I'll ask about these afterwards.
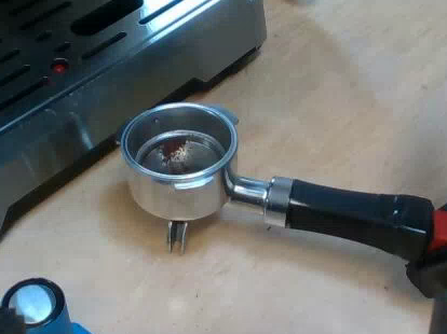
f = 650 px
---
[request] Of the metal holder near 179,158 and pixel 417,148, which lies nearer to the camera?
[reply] metal holder near 179,158
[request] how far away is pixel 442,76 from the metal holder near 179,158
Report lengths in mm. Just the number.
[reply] 242
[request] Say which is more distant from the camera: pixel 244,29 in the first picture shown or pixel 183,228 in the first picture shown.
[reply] pixel 244,29 in the first picture shown
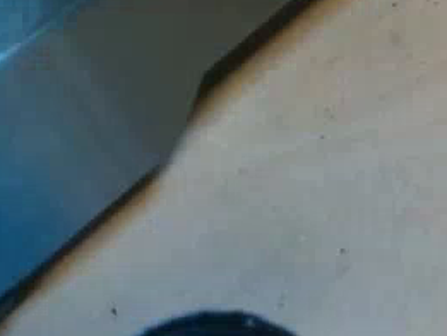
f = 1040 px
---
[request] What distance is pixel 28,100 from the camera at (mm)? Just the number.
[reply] 137
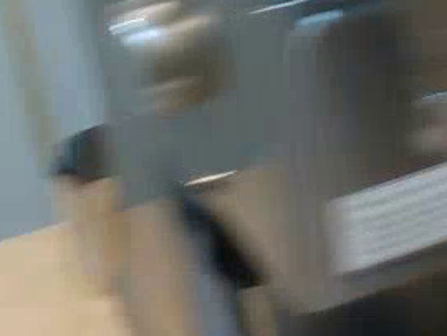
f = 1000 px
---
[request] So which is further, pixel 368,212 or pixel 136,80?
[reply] pixel 136,80
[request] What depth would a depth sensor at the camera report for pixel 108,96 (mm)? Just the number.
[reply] 466
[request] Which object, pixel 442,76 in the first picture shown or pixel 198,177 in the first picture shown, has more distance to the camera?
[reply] pixel 442,76 in the first picture shown
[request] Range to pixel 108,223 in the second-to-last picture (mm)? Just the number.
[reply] 178
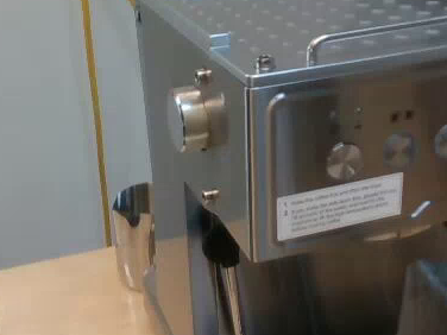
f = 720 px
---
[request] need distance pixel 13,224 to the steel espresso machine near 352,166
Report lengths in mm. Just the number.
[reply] 1021
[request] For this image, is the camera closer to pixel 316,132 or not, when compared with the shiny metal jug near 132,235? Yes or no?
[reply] yes
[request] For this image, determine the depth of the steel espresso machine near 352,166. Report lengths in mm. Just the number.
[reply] 362
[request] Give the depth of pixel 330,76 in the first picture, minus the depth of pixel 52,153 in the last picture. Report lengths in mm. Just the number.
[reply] -771
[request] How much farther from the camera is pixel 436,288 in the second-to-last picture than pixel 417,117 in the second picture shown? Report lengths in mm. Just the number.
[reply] 269
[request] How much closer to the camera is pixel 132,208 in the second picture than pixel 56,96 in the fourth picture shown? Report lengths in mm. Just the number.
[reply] 1035
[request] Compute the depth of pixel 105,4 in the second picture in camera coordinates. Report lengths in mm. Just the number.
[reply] 139
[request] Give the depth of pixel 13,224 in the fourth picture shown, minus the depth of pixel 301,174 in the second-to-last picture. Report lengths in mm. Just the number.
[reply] 1013
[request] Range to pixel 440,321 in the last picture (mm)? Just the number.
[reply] 106
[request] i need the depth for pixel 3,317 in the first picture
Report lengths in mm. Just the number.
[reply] 107
